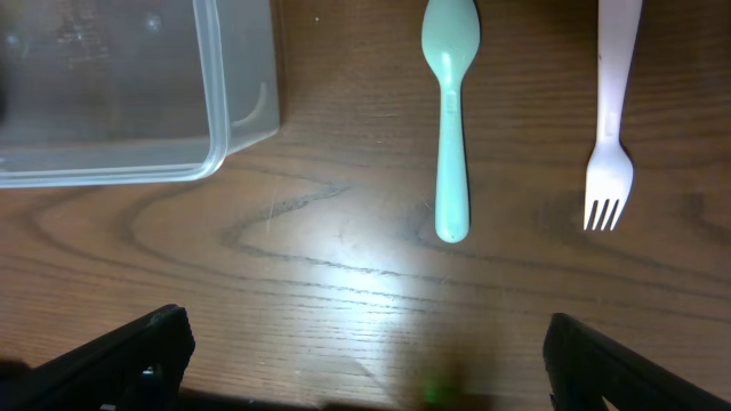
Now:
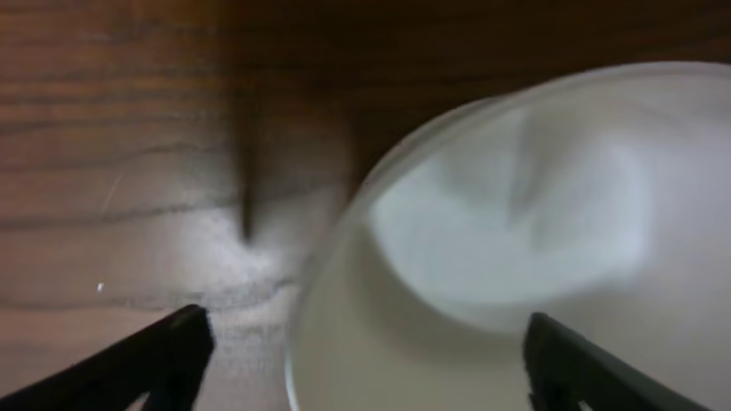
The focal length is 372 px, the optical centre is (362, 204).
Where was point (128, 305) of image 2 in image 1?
out of view
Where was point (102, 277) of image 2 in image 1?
out of view
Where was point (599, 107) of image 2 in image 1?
out of view
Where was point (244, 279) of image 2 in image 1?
out of view
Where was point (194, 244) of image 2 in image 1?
out of view
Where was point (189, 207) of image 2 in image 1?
out of view
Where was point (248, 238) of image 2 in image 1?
out of view
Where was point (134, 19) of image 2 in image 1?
out of view
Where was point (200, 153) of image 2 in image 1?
out of view
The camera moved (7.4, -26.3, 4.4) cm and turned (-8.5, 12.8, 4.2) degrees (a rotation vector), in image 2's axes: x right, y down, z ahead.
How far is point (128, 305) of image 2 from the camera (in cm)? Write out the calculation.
In image 1: out of view, so can't triangulate
Estimated depth ≈ 12.3 cm
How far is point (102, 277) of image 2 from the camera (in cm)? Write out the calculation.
In image 1: out of view, so can't triangulate
Estimated depth ≈ 11.8 cm
